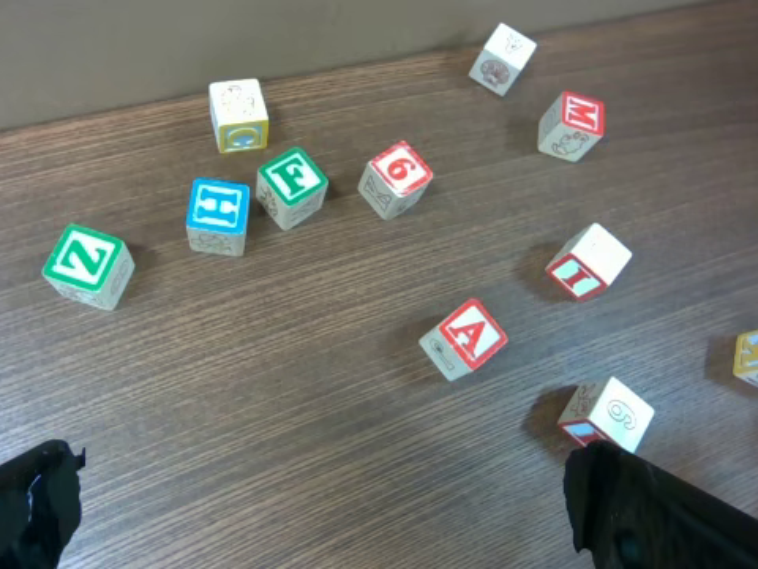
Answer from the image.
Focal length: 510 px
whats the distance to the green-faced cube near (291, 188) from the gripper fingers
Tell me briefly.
approx 21.0cm

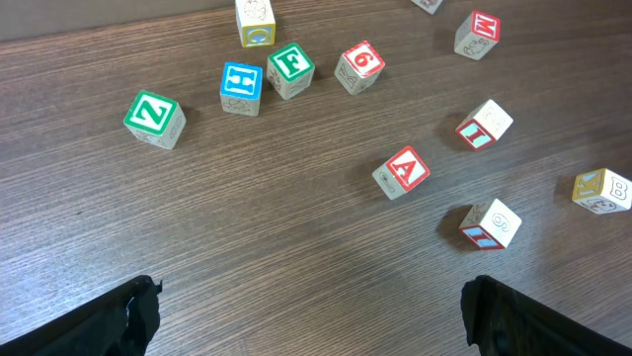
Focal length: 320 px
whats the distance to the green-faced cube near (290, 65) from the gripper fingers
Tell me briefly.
approx 21.5cm

